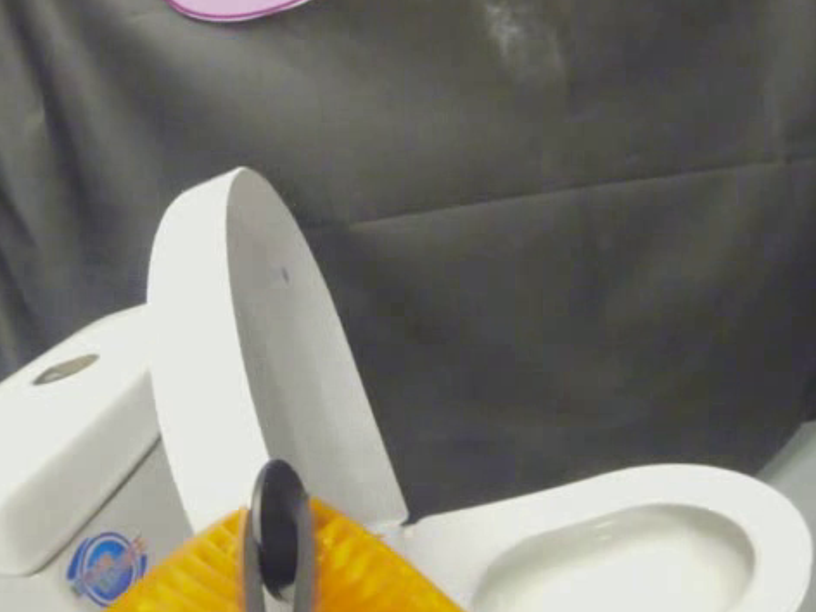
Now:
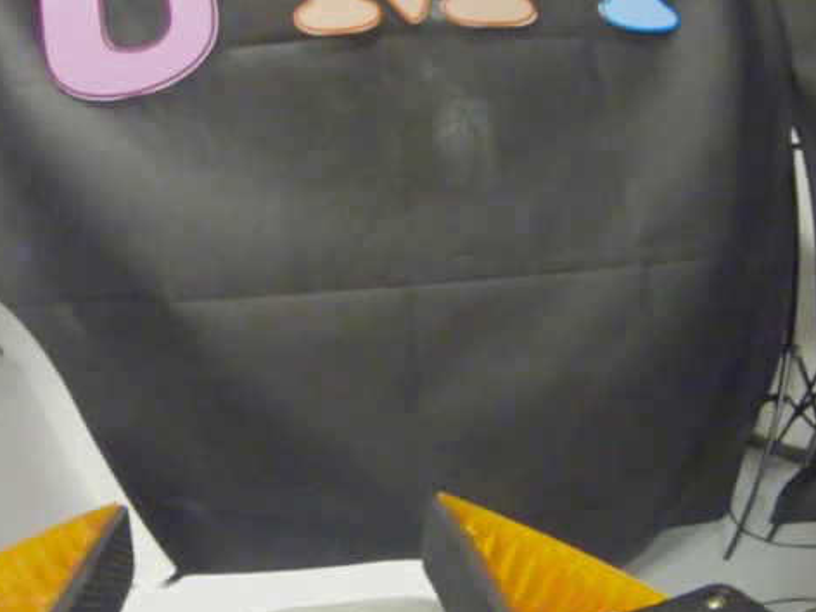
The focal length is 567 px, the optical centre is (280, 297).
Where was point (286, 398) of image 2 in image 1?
[478, 313]
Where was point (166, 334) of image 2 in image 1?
[349, 259]
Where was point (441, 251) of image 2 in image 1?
[612, 155]
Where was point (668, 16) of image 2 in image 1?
out of view
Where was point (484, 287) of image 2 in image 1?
[654, 190]
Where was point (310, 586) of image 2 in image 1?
[558, 501]
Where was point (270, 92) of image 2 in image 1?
[420, 2]
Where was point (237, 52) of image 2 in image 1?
out of view
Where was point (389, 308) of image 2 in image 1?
[571, 215]
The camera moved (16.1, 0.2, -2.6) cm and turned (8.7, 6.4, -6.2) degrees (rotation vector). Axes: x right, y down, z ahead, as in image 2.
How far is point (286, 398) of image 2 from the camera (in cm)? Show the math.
Match in image 1: (478, 313)
Lens distortion: too large to triangulate
Depth ≈ 75.0 cm
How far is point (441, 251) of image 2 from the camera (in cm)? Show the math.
Match in image 1: (612, 155)
Lens distortion: too large to triangulate
Depth ≈ 72.1 cm
